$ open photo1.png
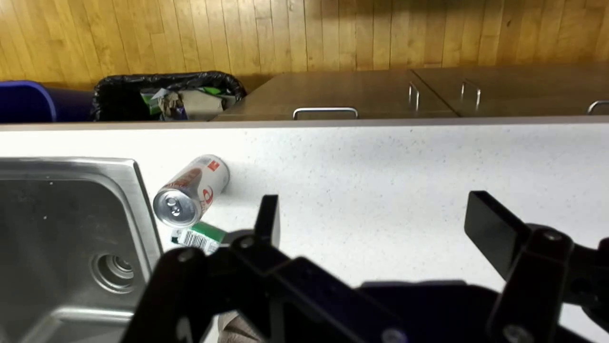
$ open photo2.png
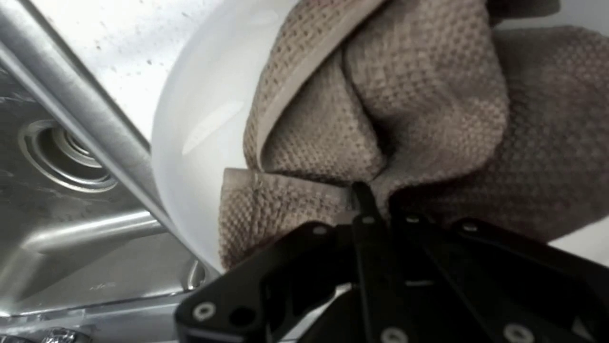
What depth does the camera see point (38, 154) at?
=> about 44.0cm
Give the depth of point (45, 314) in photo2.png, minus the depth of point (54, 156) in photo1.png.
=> -6.9cm
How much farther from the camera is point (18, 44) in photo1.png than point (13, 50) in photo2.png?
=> 118.9cm
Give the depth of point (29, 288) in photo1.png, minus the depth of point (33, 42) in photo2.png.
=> 57.3cm
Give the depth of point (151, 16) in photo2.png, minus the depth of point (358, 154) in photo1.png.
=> -27.1cm
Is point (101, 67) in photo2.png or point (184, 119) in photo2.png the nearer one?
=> point (184, 119) in photo2.png
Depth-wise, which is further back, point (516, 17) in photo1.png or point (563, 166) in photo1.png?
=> point (516, 17) in photo1.png
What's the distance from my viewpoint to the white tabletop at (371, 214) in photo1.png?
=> about 48.2cm
